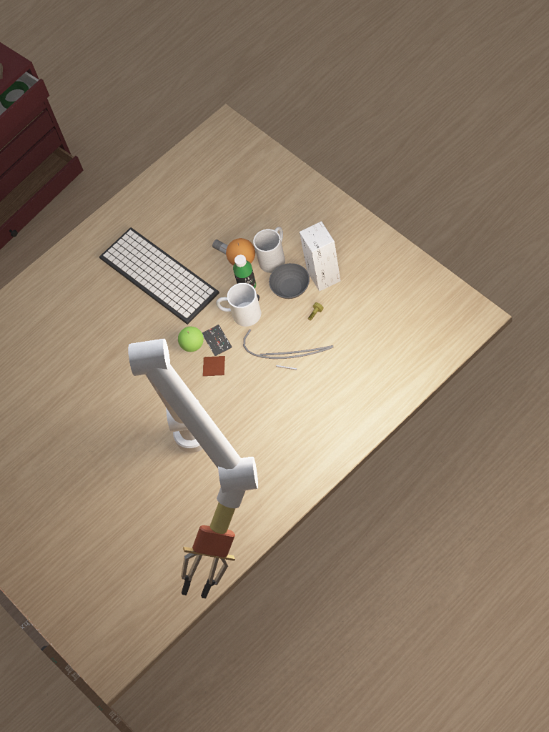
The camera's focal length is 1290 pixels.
> Figure out whether the spot at x=292, y=116 or the bottle @ x=244, y=271 is nearer the camera. Format: JSON
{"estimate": "bottle @ x=244, y=271"}
> What depth does the camera see the battery @ x=219, y=246 at? Report lengths in m. Format: JSON
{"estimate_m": 3.65}
> What's the as-the-crow-flies distance from the battery @ x=219, y=246 to the spot at x=238, y=307? Report lengths in m. Format: JSON
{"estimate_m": 0.27}
